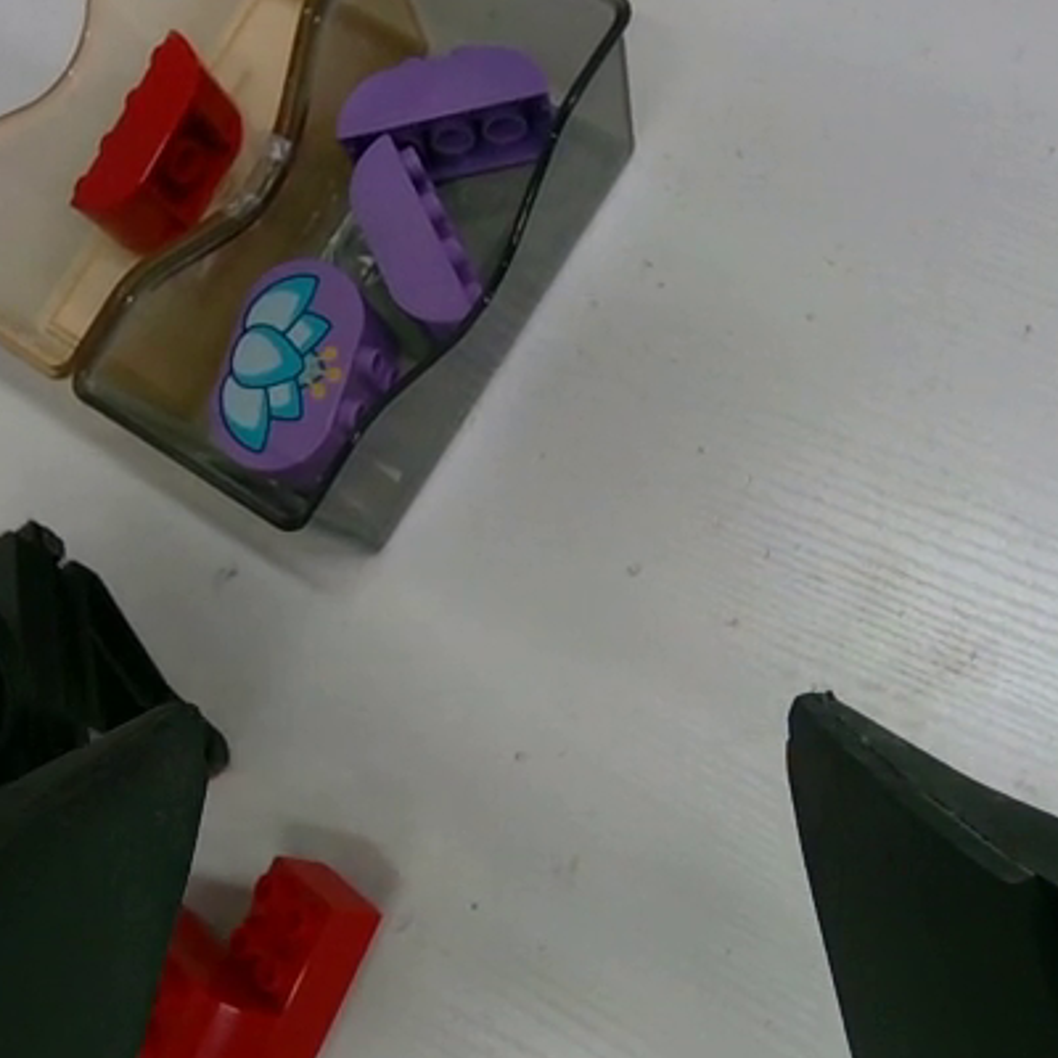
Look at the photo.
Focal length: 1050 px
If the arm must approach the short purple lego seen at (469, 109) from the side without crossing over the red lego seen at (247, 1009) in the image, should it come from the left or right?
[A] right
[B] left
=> A
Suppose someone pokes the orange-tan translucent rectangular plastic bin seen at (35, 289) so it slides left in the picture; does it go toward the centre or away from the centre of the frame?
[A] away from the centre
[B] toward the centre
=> A
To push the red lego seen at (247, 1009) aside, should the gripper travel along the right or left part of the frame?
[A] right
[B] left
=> B
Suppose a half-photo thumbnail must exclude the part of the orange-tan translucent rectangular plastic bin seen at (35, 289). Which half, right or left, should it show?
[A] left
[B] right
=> B
